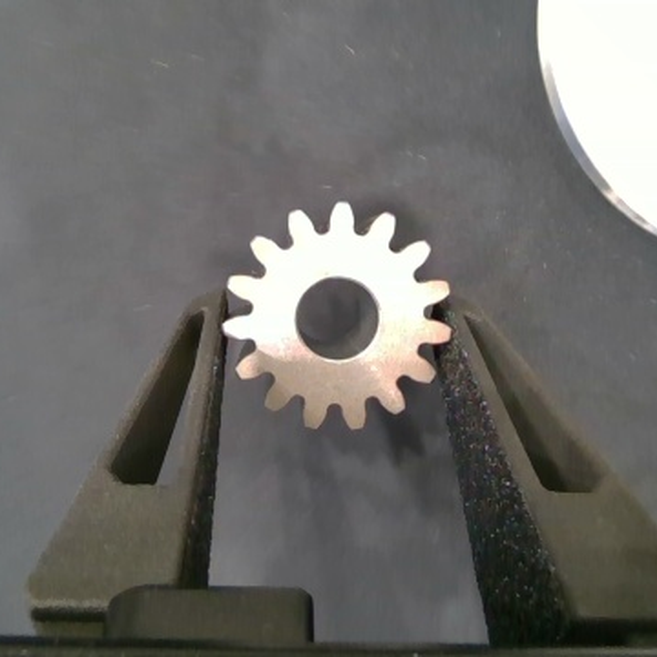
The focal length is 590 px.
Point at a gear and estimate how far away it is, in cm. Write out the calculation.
Position in the image: (349, 256)
Endpoints: (333, 403), (342, 202)
Size in the image = sqrt((342 - 333)^2 + (403 - 202)^2) = 201 px
True size ≈ 3.6 cm
Distance from the camera = focal length * true size / size in the image = 590 * 3.6 / 201 = 10.6 cm
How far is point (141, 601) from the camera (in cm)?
6.1
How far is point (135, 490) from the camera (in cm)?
7.3
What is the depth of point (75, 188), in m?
0.17
